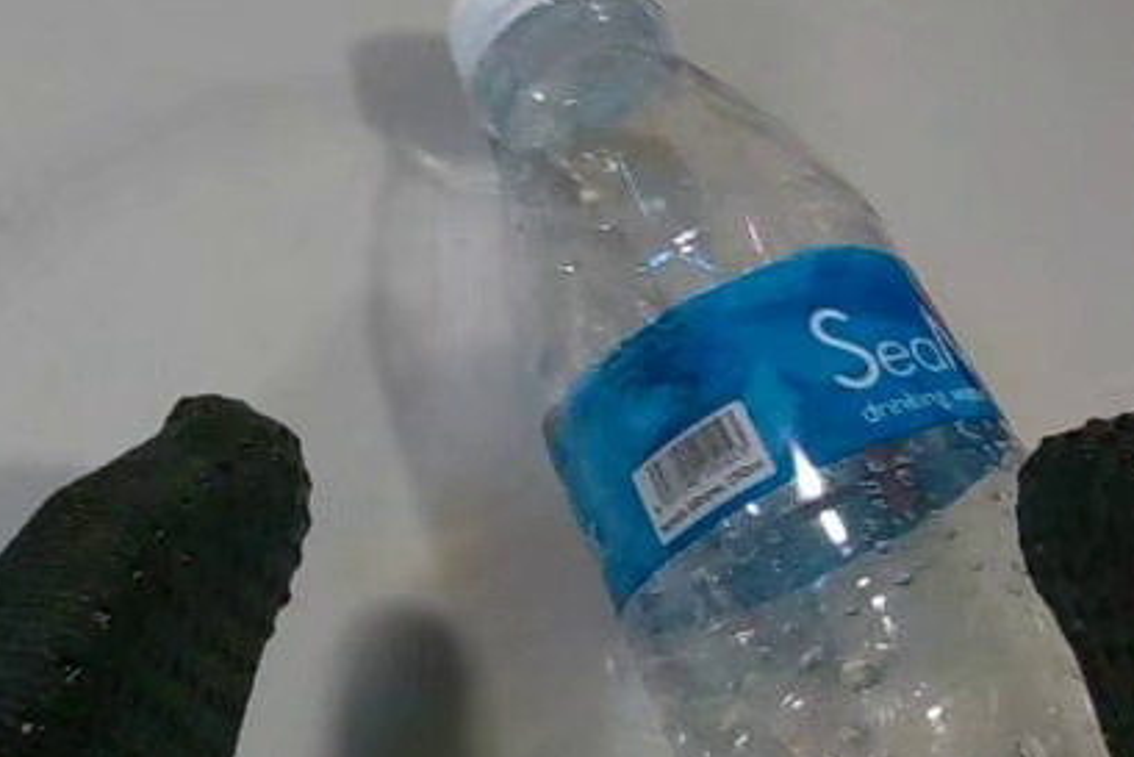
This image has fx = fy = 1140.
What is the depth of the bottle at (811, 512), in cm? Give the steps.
True span ≈ 4.7 cm
Edges: (611, 592), (1011, 434)
Span in the image = √((1011 - 611)² + (592 - 434)²) = 430 px
Depth = focal length · true span / span in the image = 1140 · 4.7 / 430 = 12.5 cm
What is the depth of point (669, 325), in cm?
12.8
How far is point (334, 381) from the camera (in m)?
0.16
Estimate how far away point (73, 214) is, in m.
0.16
